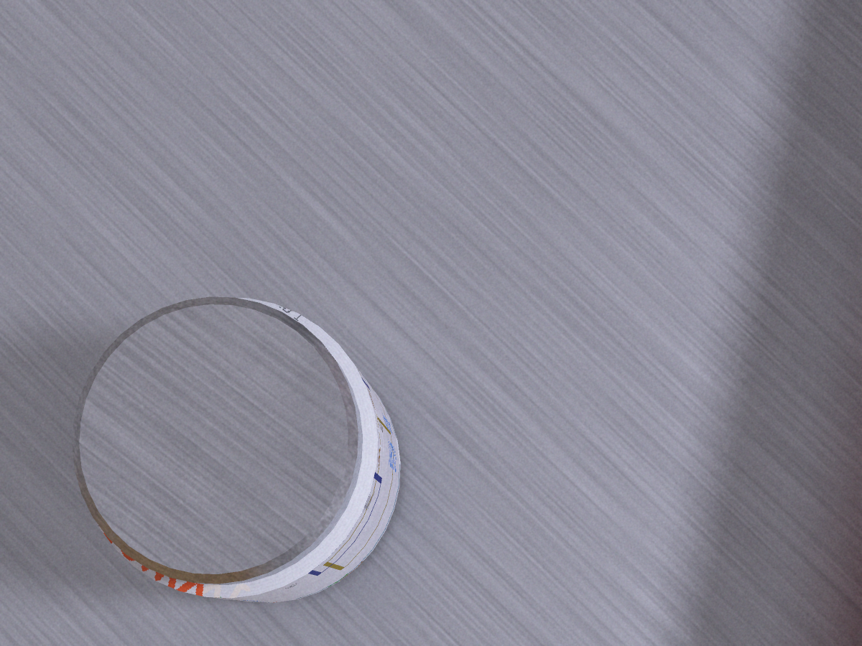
(1) How far away does the jar at 235,451 sit from the point where this was shot (centimeters)?
Solution: 46.2 cm
(2) Find the depth of the spot at pixel 6,153. In centimeters, please.
Solution: 57.4 cm
(3) Distance to the spot at pixel 694,441 exceeds distance to the spot at pixel 151,433 by how much (centimeters)?
Solution: 8.9 cm
(4) Next: the spot at pixel 411,143 or the spot at pixel 346,535, which is closer to the camera?
Solution: The spot at pixel 346,535
(5) Answer this for the image: the spot at pixel 281,529 closer to the camera than the spot at pixel 111,59?
Solution: Yes
(6) Please give distance of the jar at 235,451 from the spot at pixel 6,153. In centimeters, please.
Solution: 15.3 cm
